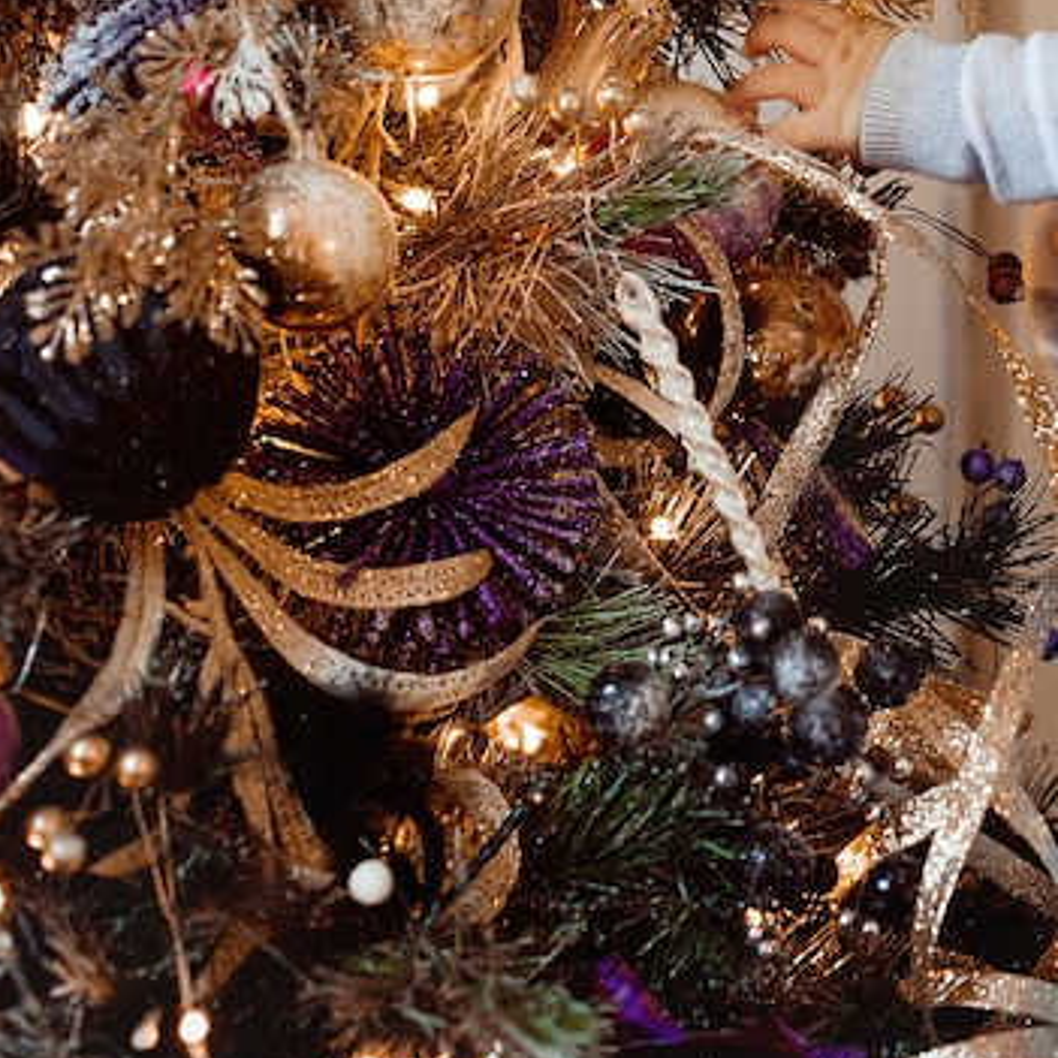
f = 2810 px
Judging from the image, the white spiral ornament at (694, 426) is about 13.5 cm long.
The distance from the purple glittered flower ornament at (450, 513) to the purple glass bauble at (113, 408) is 17.8 cm.
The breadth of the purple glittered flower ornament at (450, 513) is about 13.5 cm.
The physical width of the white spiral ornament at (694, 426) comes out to 1.5 cm.
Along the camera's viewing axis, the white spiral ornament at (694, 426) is 110.4 cm out.
